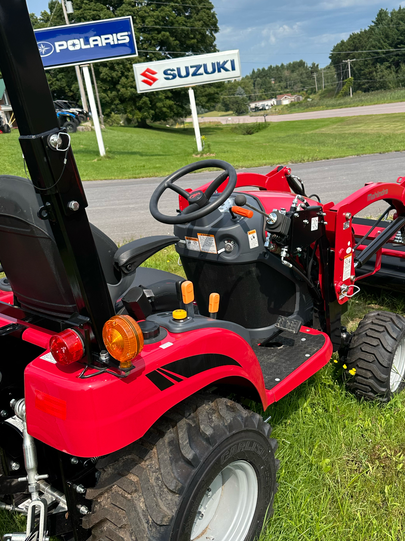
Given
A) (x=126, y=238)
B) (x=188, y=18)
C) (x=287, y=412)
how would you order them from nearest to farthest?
(x=287, y=412), (x=126, y=238), (x=188, y=18)

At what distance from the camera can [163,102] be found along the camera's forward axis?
36.3m

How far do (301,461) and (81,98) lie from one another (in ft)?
86.9

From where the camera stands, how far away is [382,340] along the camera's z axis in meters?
3.12

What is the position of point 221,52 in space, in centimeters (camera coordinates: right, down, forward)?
(70, -807, 1910)

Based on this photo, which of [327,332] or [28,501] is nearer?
[28,501]

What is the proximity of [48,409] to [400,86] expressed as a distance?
6772cm

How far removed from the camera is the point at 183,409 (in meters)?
2.01

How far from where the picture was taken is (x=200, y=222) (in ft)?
10.1

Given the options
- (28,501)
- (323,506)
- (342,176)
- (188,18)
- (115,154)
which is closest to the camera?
(28,501)

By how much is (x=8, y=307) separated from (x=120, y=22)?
17805 mm

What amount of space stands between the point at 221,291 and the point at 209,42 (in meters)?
40.1

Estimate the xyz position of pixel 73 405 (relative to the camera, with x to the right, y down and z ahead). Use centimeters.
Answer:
(-39, 41, 158)

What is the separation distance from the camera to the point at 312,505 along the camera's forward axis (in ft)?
7.96

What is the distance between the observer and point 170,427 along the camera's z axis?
1.94 meters

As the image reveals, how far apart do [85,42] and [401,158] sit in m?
11.1

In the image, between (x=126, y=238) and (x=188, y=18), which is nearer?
(x=126, y=238)

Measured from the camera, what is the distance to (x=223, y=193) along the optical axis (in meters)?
2.68

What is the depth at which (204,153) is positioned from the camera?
21.1 m

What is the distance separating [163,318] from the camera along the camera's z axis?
209 centimetres

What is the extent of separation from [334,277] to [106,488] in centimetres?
189

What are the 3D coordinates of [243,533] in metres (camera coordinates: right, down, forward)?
(0.18, 1.12, 2.19)

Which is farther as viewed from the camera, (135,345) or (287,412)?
(287,412)
